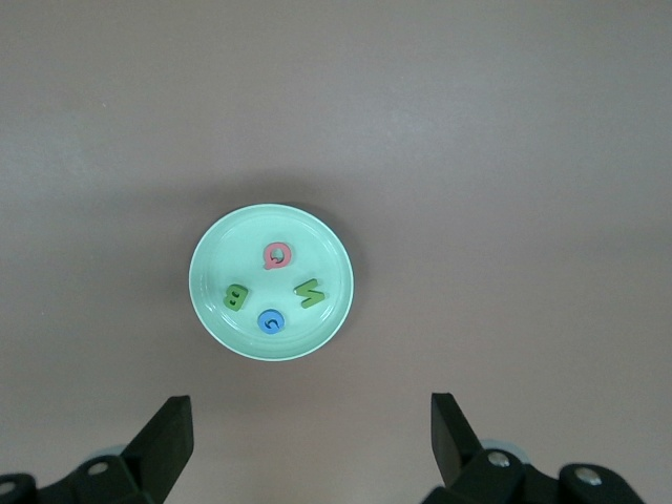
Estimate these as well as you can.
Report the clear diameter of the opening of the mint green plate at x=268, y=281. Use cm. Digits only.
18.8

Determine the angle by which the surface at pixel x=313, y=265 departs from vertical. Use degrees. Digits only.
89

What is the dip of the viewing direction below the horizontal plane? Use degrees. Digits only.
77

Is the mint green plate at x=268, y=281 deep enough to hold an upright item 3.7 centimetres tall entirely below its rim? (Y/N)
N

